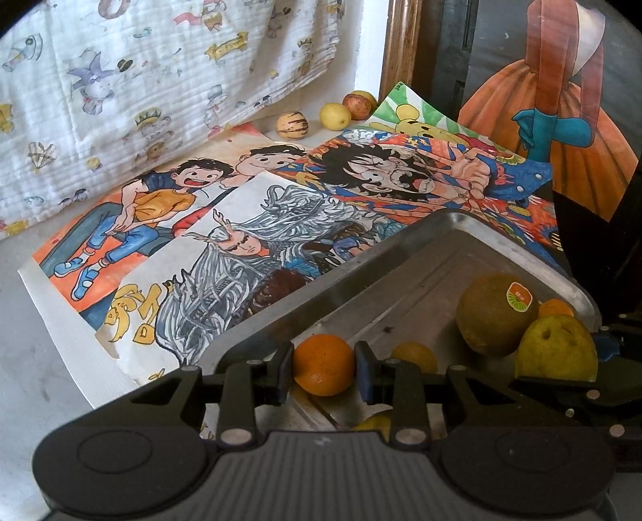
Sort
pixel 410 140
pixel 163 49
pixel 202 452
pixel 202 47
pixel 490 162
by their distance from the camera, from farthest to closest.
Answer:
pixel 410 140
pixel 490 162
pixel 202 47
pixel 163 49
pixel 202 452

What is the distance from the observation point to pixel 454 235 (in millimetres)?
277

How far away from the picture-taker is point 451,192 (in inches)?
14.15

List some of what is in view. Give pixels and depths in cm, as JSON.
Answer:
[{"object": "metal tray", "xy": [401, 249], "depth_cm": 24.1}, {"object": "lemon", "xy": [334, 116], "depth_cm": 48.2}, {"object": "red apple", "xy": [358, 105], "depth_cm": 55.1}, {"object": "striped melon", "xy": [292, 125], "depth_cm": 42.6}, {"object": "small orange", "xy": [323, 370], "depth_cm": 13.4}]

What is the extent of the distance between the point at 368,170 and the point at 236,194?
18.6 cm

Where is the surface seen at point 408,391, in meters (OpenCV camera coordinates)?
(0.025, 0.034, 0.082)

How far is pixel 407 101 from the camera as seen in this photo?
1.938ft

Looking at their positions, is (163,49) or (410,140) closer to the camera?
(163,49)

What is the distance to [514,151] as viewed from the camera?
2.287 feet

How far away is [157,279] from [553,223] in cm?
47.5

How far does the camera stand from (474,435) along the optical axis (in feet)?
0.180

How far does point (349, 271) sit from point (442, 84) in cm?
82.5

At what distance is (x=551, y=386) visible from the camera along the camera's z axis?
0.104 m

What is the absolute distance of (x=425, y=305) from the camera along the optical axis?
0.690 feet

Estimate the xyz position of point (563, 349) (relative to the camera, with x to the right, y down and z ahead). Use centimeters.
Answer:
(11.9, 3.5, 10.8)

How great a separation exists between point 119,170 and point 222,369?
0.882ft

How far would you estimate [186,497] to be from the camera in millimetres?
39

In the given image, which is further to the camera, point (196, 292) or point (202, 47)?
point (202, 47)
